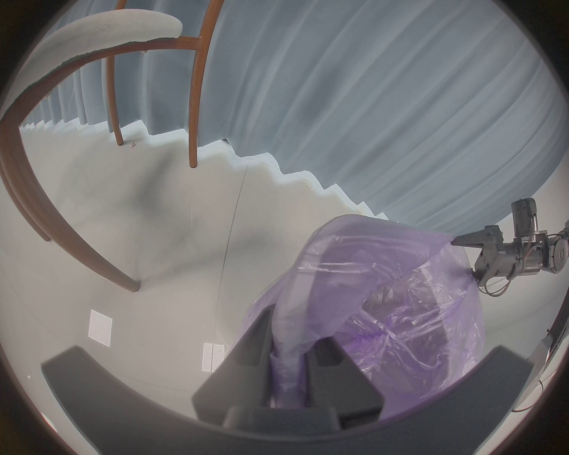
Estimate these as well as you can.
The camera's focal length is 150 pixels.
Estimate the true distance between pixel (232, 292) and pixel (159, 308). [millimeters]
185

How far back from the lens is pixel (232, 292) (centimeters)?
36.7

